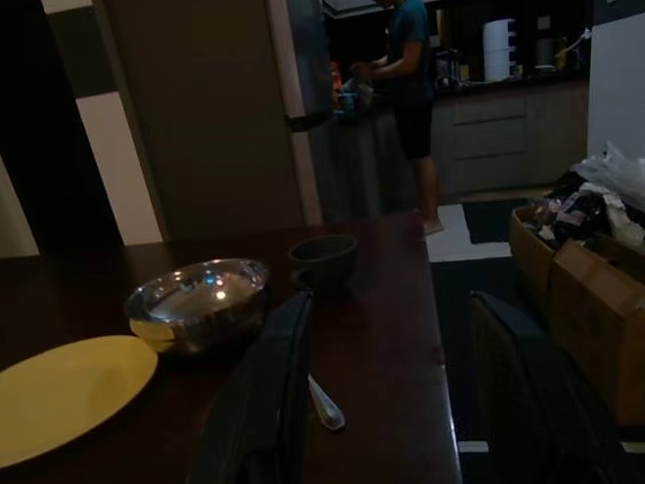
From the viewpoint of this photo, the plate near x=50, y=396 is 49.3 cm away.
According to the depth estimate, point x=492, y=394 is 9.1 cm from the camera.
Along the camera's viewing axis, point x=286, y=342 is 8.4 cm out.
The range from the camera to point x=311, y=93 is 136.0 cm.
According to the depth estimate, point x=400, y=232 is 82.2 cm from the camera.
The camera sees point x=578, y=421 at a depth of 6.9 cm.
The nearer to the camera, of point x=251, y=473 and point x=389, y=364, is point x=251, y=473.
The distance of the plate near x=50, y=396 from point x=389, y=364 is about 35.9 cm.
